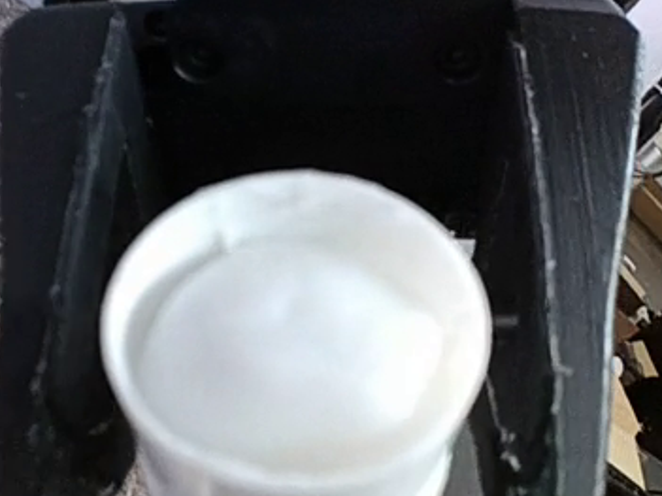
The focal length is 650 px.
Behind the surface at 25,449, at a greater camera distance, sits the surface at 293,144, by 5 cm.
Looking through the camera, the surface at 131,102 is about 9 cm away.
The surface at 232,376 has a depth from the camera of 4 cm.
